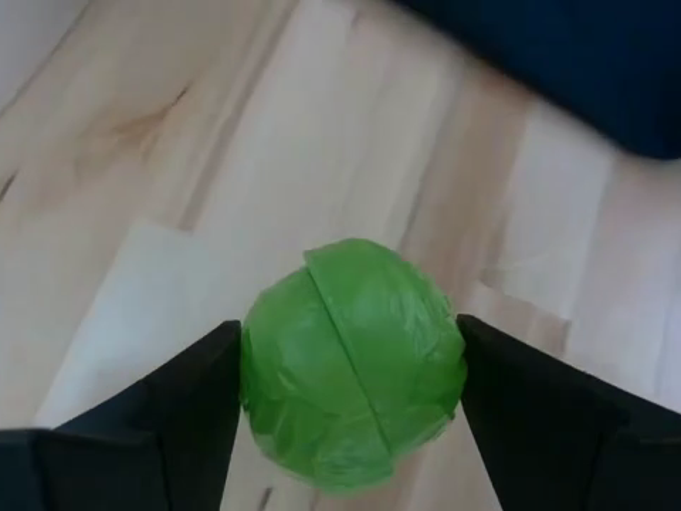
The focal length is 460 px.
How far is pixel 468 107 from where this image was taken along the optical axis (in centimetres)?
19.8

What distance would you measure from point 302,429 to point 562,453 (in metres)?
0.047

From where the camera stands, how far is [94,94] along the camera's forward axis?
162 millimetres

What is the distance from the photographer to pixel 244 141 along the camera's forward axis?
0.566ft

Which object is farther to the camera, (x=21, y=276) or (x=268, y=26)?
(x=268, y=26)

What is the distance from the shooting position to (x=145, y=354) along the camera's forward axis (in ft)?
0.494

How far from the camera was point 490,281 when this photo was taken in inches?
7.31

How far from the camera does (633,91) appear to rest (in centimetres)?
20.9

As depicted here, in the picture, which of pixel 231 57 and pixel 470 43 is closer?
pixel 231 57

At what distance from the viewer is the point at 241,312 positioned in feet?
0.528

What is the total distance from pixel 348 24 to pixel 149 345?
149 millimetres

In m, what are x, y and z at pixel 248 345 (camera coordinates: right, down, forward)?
(-0.020, 0.019, 0.097)

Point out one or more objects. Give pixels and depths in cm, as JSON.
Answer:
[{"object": "light green ball", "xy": [353, 362], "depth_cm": 9.3}]

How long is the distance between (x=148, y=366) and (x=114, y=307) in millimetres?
23

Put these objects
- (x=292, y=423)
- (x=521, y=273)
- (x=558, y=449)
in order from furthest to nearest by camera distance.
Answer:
(x=521, y=273) > (x=292, y=423) > (x=558, y=449)

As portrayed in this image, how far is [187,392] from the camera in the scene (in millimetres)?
67

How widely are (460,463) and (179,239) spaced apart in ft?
0.428

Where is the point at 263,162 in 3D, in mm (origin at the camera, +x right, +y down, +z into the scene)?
(-30, -35, 173)
